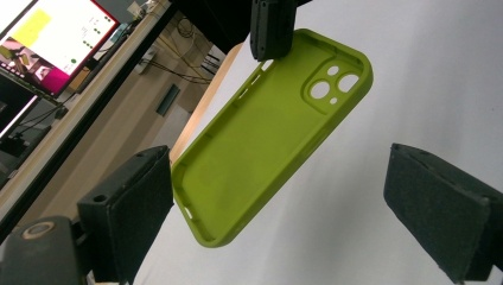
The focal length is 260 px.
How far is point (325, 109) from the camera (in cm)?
16.1
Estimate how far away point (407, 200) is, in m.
0.084
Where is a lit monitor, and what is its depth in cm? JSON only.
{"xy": [53, 36], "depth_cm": 146.7}
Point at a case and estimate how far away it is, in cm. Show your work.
Pixel: (267, 137)
Edges: (185, 218), (344, 45)
Size in pixels = √((344 − 185)² + (218 − 45)²) = 235 px
Actual size ≈ 15.7 cm
Distance = focal length × actual size / size in pixels = 260 × 15.7 / 235 = 17.4 cm
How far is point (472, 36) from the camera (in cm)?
24.5
